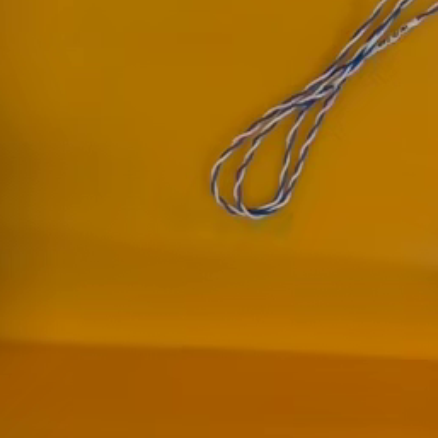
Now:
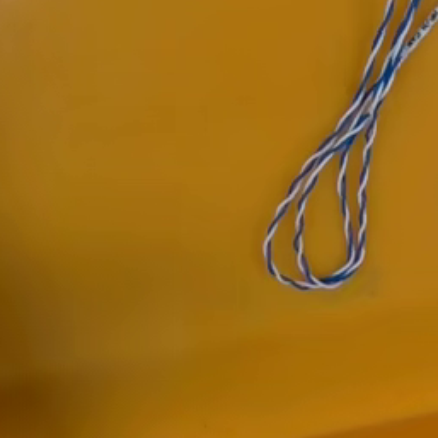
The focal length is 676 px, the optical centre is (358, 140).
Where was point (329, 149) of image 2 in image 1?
[293, 104]
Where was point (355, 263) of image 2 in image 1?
[279, 203]
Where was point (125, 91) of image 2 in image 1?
[149, 5]
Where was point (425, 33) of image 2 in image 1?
[393, 40]
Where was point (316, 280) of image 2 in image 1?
[244, 208]
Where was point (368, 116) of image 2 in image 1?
[332, 88]
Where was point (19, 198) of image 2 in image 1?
[23, 64]
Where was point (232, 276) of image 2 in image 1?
[177, 186]
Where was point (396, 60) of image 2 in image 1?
[366, 52]
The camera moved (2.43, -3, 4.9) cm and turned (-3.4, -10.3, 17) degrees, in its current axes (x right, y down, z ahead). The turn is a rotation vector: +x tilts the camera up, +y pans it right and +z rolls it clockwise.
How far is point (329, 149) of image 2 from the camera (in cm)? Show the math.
In image 1: (293, 104)
Lens distortion: small
Corrected for the turn = (293, 104) rotated by (3.4, 10.3, -17) degrees = (399, 67)
Shift in y = 67 - 149 = -82 px
Pixels from centre = 67 - 140 = -73 px
Depth = (focal length * move down - pixels from centre * move ahead) / shift = (676 * (-3) - (-73) * 4.9) / (-82) = (-2028 - (-357.7)) / (-82) = -1670.3 / (-82) = 20.4 cm
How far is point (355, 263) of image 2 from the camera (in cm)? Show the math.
In image 1: (279, 203)
Lens distortion: small
Corrected for the turn = (279, 203) rotated by (3.4, 10.3, -17) degrees = (415, 165)
Shift in y = 165 - 263 = -98 px
Pixels from centre = 165 - 140 = 25 px
Depth = (focal length * move down - pixels from centre * move ahead) / shift = (676 * (-3) - 25 * 4.9) / (-98) = (-2028 - 122.5) / (-98) = -2150.5 / (-98) = 21.9 cm
